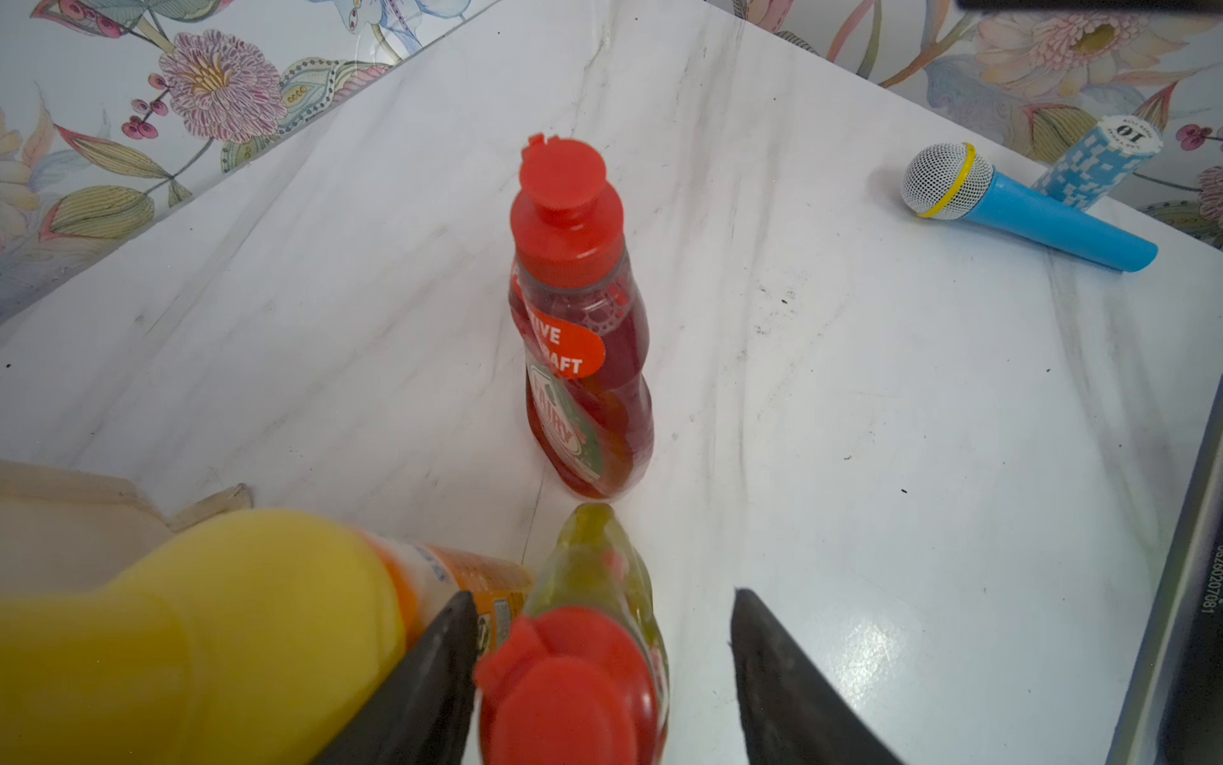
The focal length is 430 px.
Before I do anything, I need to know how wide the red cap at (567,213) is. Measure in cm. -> 2.7 cm
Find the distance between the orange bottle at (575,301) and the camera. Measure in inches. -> 4.5 in
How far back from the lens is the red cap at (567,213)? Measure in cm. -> 9.7 cm
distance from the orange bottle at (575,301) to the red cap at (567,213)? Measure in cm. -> 2.3 cm
